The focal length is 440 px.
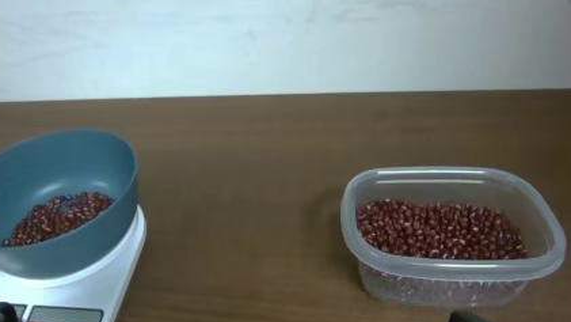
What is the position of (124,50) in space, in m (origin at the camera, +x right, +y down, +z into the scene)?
(-0.254, -0.173, 0.670)

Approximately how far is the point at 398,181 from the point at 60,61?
568 mm

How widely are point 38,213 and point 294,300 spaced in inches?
10.71

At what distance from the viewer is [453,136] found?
59.3cm

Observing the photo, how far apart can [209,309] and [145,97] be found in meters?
0.441

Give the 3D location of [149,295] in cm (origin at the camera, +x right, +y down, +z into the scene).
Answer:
(-12.7, 12.6, 39.7)

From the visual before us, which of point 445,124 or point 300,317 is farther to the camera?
point 445,124

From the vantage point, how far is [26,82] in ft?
2.319

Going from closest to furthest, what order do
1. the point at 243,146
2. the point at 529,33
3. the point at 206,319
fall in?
the point at 206,319 < the point at 243,146 < the point at 529,33

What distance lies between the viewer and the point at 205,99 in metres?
0.701

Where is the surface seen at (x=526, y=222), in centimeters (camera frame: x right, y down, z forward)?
(19.8, 5.1, 38.7)

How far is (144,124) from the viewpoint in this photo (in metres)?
0.650

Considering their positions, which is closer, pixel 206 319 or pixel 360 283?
pixel 206 319

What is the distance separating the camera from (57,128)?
2.126 feet

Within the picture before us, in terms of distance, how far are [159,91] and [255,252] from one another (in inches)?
15.11

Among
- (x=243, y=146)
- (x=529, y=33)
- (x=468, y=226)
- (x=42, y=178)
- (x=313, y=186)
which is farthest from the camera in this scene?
(x=529, y=33)

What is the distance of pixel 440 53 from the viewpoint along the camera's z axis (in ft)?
2.165

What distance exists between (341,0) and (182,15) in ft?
0.744

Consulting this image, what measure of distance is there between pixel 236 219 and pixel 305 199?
0.083m

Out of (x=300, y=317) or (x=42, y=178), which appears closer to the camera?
(x=300, y=317)

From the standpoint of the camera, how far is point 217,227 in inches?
18.51

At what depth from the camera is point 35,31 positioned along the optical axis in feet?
2.146

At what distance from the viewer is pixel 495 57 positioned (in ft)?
2.166
